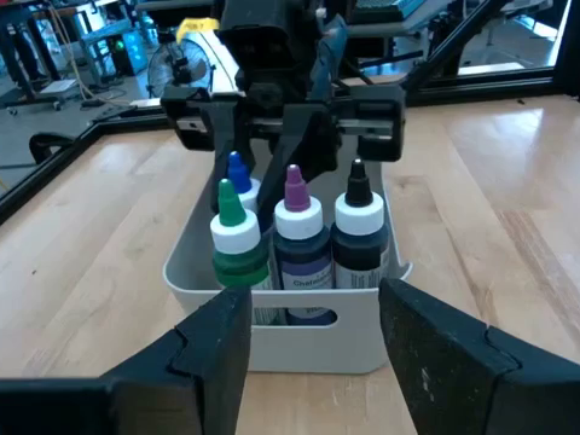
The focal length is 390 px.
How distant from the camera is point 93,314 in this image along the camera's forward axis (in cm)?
31.1

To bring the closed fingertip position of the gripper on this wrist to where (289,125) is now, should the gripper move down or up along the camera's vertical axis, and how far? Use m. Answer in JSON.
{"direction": "up", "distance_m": 0.079}

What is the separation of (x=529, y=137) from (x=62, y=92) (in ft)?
13.852

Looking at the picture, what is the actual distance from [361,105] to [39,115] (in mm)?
4283

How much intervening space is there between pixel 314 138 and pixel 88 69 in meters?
4.515

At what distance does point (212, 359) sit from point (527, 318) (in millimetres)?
264

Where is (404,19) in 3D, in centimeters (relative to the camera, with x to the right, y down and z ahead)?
(22.1, -38.4, 76.8)

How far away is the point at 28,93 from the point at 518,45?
4.328 metres

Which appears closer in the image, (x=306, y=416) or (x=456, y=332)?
(x=456, y=332)

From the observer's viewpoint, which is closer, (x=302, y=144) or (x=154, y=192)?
(x=302, y=144)

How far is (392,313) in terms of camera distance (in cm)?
9.8

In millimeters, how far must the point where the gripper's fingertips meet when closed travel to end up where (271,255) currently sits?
124

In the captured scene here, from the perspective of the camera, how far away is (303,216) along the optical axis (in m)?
0.217

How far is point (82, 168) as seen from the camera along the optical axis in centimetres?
55.4

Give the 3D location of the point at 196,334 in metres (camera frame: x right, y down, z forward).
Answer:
(-0.017, 0.022, 0.072)

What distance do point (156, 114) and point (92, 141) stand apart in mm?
118

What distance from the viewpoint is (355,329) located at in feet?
0.690

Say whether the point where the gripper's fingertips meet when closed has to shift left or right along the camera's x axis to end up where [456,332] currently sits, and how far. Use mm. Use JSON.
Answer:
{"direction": "right", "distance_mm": 25}

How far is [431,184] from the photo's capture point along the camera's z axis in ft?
1.353

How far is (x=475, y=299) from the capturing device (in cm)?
28.1

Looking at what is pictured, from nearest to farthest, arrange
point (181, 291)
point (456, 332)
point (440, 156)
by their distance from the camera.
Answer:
point (456, 332) → point (181, 291) → point (440, 156)

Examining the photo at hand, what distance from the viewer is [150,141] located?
0.607 meters

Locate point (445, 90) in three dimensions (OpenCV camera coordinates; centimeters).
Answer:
(22.9, -18.9, 58.7)

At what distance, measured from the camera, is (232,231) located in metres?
0.213

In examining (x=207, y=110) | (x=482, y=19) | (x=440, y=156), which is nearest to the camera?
(x=207, y=110)

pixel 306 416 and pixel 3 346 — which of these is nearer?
pixel 306 416

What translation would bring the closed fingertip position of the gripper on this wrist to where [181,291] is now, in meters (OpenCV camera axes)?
(-0.064, 0.019, 0.096)
